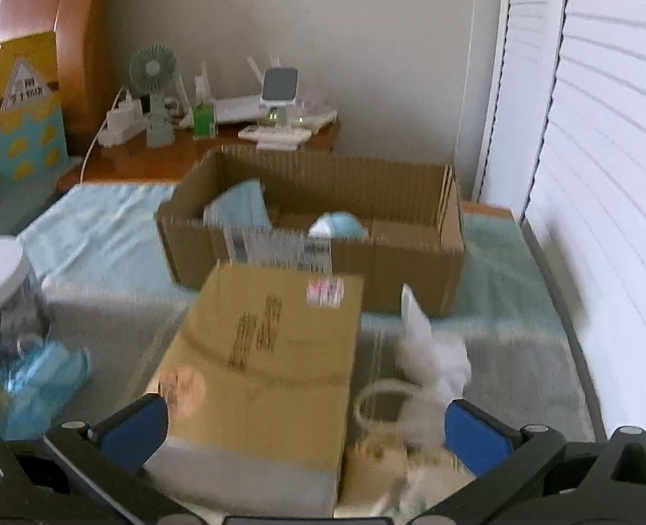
Which is farther away in this picture, point (x=380, y=26) or the folded blue cloth @ (x=236, y=205)?
Point (x=380, y=26).

27in — is point (x=161, y=326) closer than that to the camera?
Yes.

What is the distance between the camera and point (x=477, y=502)? Roughly is fine.
2in.

Of point (x=428, y=422) and point (x=572, y=95), which is a longer way from the camera?
Point (x=572, y=95).

Check whether point (x=355, y=137) lies at a greater depth than point (x=423, y=232).
Yes.

how far is it point (x=380, y=26) to the folded blue cloth @ (x=236, y=205)
Roughly is fine.
27in.

